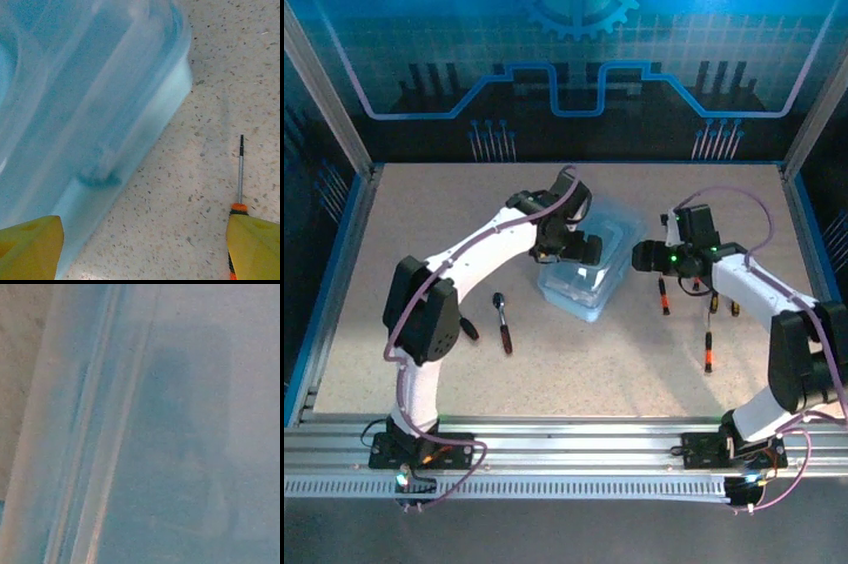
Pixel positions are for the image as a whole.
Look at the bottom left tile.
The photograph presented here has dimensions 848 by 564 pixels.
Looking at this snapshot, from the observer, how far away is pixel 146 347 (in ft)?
0.619

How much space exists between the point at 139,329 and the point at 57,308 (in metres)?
0.034

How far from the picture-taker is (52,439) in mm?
193

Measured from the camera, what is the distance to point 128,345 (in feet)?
0.620

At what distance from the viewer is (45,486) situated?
0.630 ft

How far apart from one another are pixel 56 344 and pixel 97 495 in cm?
6.2

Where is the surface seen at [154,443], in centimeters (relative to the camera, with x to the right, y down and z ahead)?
(0.6, 0.8, 18.9)

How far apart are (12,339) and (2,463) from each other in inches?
1.98

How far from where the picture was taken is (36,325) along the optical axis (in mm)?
198

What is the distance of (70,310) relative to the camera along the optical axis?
19.5cm

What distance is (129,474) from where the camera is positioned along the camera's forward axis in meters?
0.190

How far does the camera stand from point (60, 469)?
0.627 feet

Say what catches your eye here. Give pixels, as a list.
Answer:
- clear lid (277, 391)

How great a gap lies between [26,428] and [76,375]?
0.030 metres

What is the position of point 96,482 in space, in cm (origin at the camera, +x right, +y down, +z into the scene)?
(-1.6, 2.3, 19.0)
